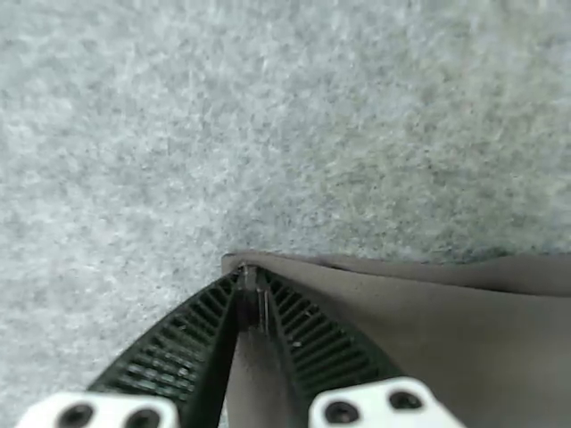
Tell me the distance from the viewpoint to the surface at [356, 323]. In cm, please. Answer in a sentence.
The surface at [356, 323] is at a depth of 12.3 centimeters.
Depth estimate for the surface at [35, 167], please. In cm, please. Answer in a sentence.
From the viewpoint of this photo, the surface at [35, 167] is 11.1 centimeters away.
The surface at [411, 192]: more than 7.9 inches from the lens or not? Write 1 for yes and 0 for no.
0
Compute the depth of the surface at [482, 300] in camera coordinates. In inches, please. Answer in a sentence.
In this image, the depth of the surface at [482, 300] is roughly 4.7 inches.
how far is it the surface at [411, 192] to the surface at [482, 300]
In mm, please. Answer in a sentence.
Taking depth into account, the surface at [411, 192] and the surface at [482, 300] are 39 millimeters apart.
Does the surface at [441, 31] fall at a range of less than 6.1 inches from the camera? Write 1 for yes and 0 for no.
1
